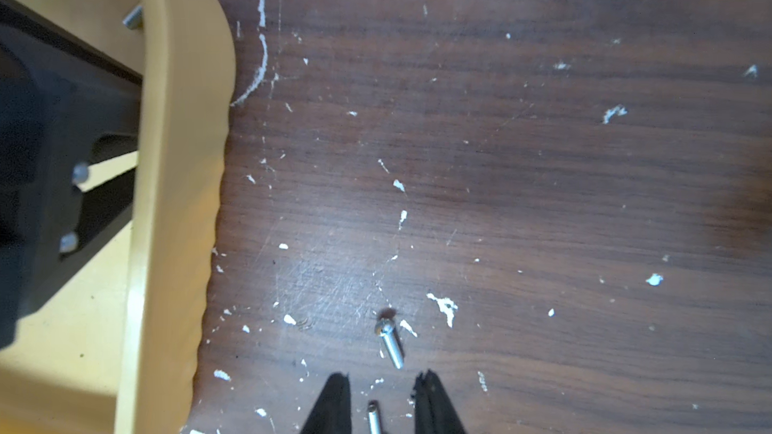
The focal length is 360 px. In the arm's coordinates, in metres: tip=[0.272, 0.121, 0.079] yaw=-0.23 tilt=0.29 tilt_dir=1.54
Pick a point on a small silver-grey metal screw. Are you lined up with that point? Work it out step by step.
Small silver-grey metal screw: pixel (385, 327)
Going straight down, the gripper lands at: (387, 283)
Gap right in the picture ≈ 0.000 m
Gap up in the picture ≈ -0.018 m
Picture right, in the arm's axes = (cos(yaw), sin(yaw)) = (cos(-0.23), sin(-0.23)) = (0.974, -0.228)
Picture up, in the arm's axes = (-sin(yaw), cos(yaw)) = (0.228, 0.974)
Move = gap right * picture right + gap up * picture up = 0.000 * (0.974, -0.228) + (-0.018) * (0.228, 0.974) = (-0.004, -0.018) m
Goal = tip + move = (0.272, 0.121) + (-0.004, -0.018) = (0.268, 0.103) m
Distance to move = sqrt((-0.004)^2 + (-0.018)^2) = 0.018 m
Lined up (within 0.02 m)? 0.018 < 0.02, so yes
